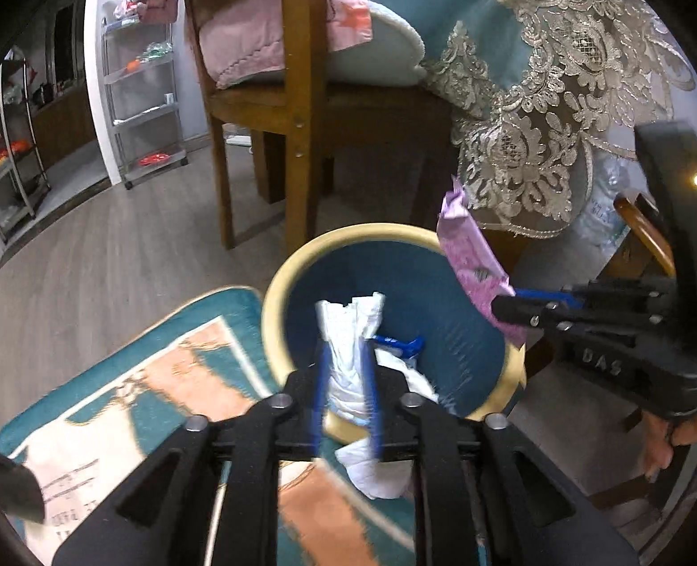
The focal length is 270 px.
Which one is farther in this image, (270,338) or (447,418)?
(270,338)

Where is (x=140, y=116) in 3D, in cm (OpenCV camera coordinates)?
(-91.4, -73.4, 77.5)

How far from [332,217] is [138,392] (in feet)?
2.29

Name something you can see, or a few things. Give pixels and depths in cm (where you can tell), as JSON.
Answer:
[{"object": "bin", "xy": [278, 294], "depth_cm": 25.5}, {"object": "crumpled white tissue", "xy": [349, 347]}]

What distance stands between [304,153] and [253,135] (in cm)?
53.2

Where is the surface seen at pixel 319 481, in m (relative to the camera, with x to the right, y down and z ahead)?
(-0.022, 0.152, 0.170)

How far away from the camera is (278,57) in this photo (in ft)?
0.78

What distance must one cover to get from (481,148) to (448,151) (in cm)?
20.4

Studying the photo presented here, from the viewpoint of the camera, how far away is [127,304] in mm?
530

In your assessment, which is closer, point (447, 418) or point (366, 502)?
point (447, 418)

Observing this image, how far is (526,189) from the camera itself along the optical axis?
25.0 cm

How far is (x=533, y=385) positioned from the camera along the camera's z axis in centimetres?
46.7

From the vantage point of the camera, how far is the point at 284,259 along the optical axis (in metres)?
0.67

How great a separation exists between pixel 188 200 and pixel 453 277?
0.93 meters

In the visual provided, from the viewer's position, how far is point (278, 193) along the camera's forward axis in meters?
0.83

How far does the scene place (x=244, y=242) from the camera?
2.326ft

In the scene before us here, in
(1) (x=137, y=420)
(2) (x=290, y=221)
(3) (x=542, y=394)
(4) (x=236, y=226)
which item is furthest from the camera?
(4) (x=236, y=226)

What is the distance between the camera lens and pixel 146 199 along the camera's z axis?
2.814 feet
